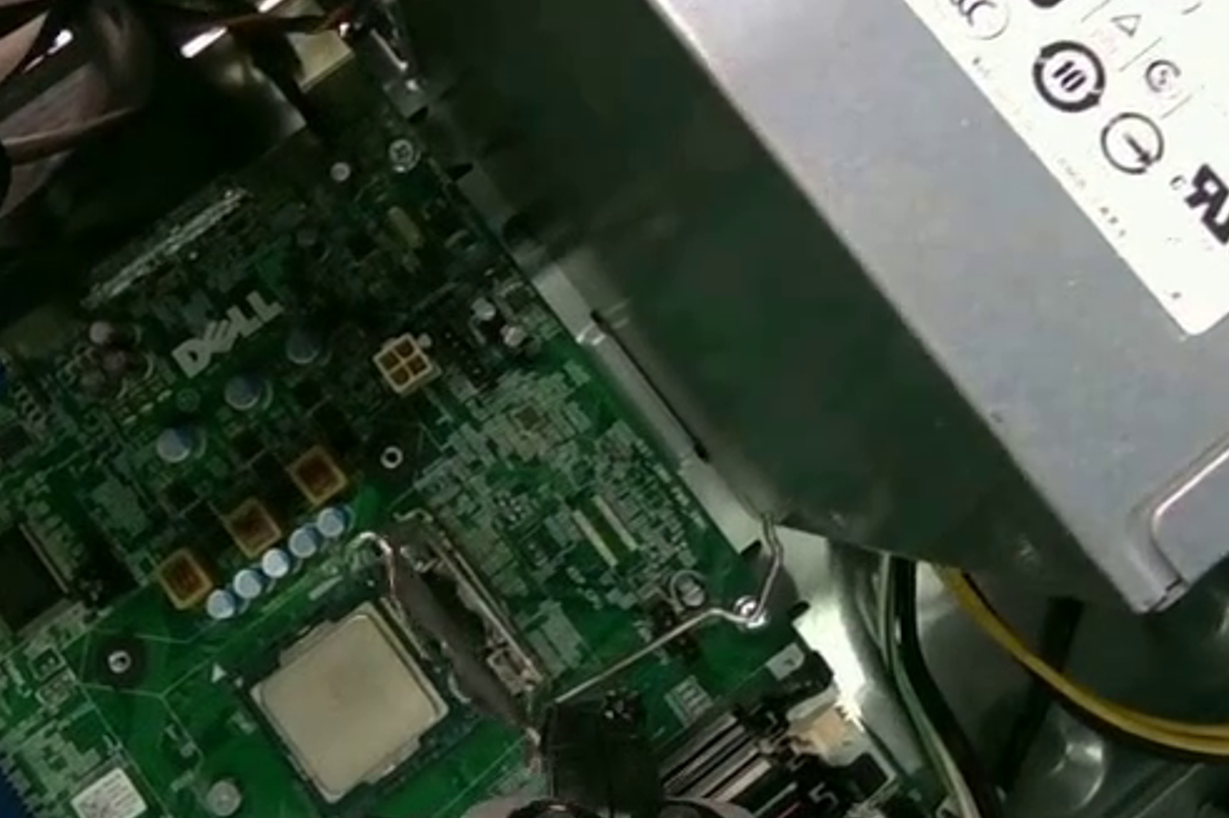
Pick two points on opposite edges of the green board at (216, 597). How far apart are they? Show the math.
Real size ≈ 15.8 cm
Edges: (3, 765), (562, 325)
Size in pixels = √((562 − 3)² + (765 − 325)²) = 711 px
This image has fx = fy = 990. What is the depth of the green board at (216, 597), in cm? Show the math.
Depth = focal length × real size ÷ size in pixels = 990 × 15.8 ÷ 711 = 22.0 cm
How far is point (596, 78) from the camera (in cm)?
12.0
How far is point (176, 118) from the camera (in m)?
0.17
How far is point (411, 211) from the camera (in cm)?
23.4
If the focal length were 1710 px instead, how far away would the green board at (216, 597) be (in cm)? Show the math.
Depth = focal length × real size ÷ size in pixels = 1710 × 15.8 ÷ 711 = 38.0 cm
